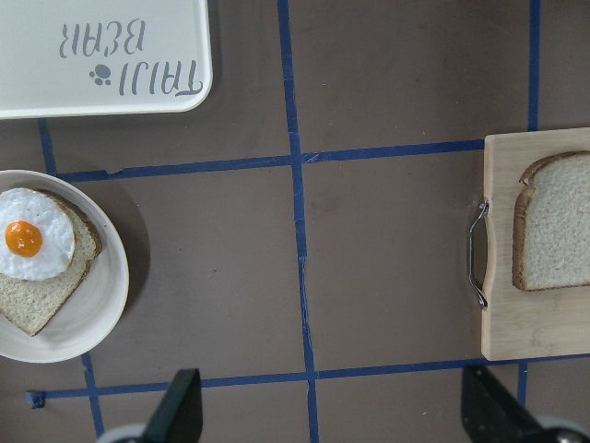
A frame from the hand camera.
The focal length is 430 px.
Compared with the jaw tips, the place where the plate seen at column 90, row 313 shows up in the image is higher.
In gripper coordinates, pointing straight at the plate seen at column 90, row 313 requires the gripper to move down.
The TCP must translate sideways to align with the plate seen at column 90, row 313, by 23 centimeters to the left.
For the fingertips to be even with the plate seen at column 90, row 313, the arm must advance 29 centimeters.
